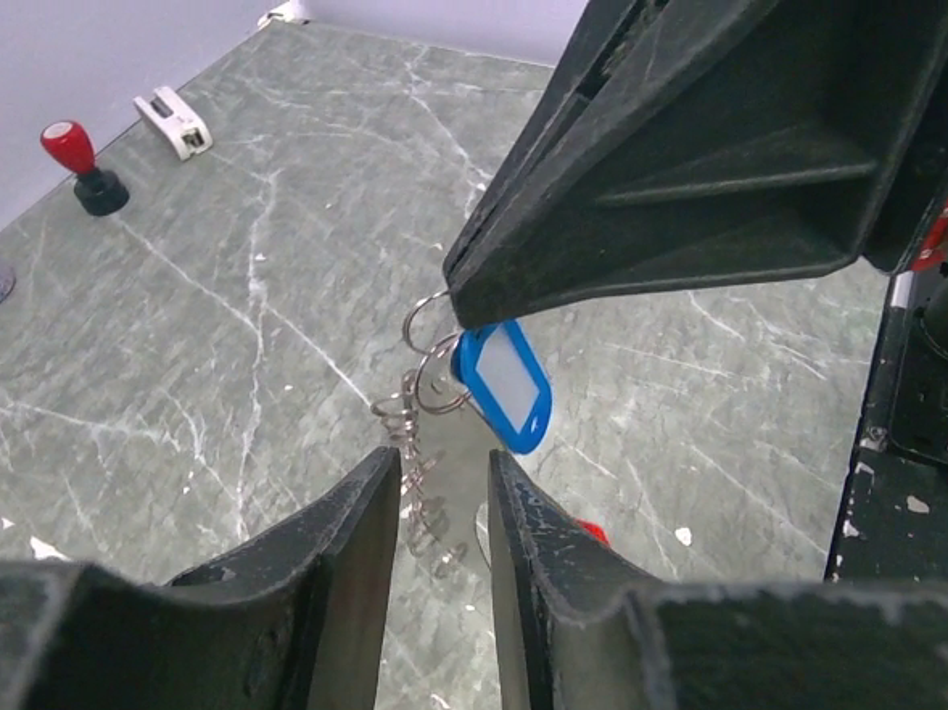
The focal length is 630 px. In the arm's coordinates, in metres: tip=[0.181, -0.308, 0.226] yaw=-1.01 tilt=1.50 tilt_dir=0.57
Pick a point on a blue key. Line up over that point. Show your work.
Blue key: at (502, 383)
Where the gripper would land: (514, 674)
Error right in the picture ≈ 0.008 m
Error up in the picture ≈ 0.019 m
Picture right, in the arm's axes = (cos(yaw), sin(yaw)) = (cos(-1.01), sin(-1.01)) = (0.532, -0.847)
Picture up, in the arm's axes = (-sin(yaw), cos(yaw)) = (0.847, 0.532)
Move = error right × picture right + error up × picture up = 0.008 × (0.532, -0.847) + 0.019 × (0.847, 0.532) = (0.020, 0.003) m
Target = tip + move = (0.181, -0.308) + (0.020, 0.003) = (0.201, -0.305) m
Distance to move = √(0.020² + 0.003²) = 0.02022 m
Already lined up (within 0.02 m)? 0.02022 ≥ 0.02, so no
